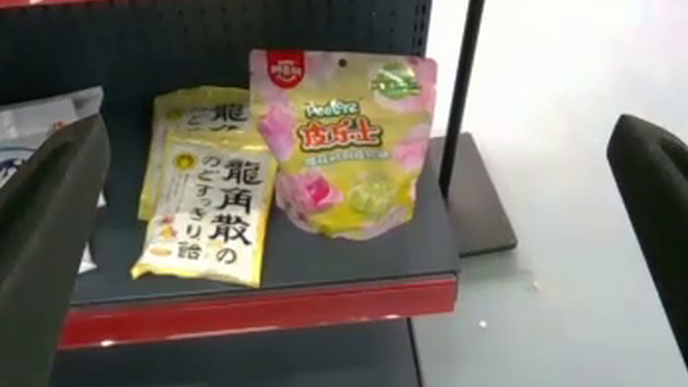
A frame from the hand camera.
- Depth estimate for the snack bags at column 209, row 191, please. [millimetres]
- 709 millimetres
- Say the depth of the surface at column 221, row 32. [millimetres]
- 775 millimetres
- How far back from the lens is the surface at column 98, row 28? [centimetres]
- 74.9 centimetres
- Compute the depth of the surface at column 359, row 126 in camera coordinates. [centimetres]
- 61.1 centimetres
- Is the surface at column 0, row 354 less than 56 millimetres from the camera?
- No
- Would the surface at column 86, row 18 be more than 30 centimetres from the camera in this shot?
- Yes
